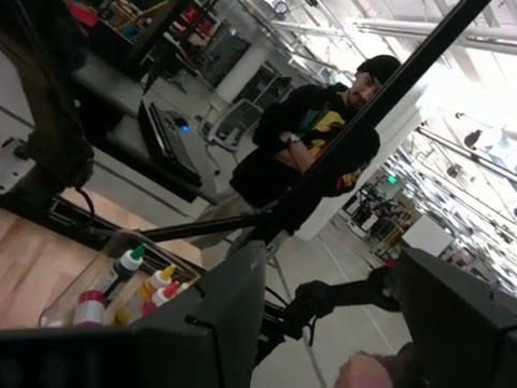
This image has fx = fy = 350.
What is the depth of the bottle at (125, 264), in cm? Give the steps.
Physical span ≈ 8.5 cm
Endpoints: (103, 293), (142, 244)
Span in the image = √((142 - 103)² + (293 - 244)²) = 63 px
Distance from the camera = focal length × physical span / span in the image = 350 × 8.5 / 63 = 47.2 cm
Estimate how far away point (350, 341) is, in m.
3.380
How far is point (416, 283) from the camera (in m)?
0.090
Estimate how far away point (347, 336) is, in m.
3.408
